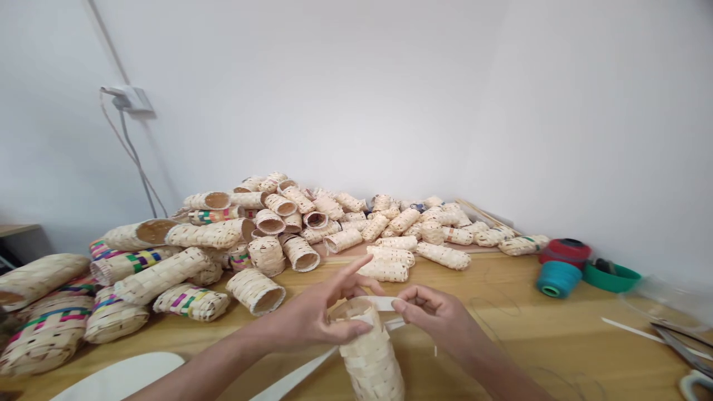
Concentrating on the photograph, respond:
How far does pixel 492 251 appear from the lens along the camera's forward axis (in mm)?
504

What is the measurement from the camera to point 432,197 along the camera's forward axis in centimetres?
67.2

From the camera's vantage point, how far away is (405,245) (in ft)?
1.562

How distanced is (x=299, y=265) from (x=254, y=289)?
0.138 m

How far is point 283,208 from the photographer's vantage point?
53.6 cm

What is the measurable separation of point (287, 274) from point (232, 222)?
0.216 meters

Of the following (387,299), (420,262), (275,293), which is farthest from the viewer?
(420,262)

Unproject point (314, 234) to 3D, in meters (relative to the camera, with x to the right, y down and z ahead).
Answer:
(-0.120, 0.130, 0.526)

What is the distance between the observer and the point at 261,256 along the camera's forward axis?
0.378 m

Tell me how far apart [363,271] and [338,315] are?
165 millimetres

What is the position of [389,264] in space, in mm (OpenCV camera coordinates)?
(74, 179, 377)

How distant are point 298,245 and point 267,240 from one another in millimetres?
81

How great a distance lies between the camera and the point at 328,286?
19.4 cm

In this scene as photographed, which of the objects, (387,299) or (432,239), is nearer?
(387,299)

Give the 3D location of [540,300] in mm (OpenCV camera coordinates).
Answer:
(356, 250, 337)

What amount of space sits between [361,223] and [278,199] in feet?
0.907

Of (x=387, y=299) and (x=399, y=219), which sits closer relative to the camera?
(x=387, y=299)

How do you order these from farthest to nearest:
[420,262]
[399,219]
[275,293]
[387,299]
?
1. [399,219]
2. [420,262]
3. [275,293]
4. [387,299]

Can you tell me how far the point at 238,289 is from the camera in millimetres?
318

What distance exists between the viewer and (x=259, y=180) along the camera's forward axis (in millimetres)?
594

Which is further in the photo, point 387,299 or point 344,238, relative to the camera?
point 344,238

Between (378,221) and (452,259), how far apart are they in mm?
231

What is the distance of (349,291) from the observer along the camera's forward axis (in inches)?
9.03
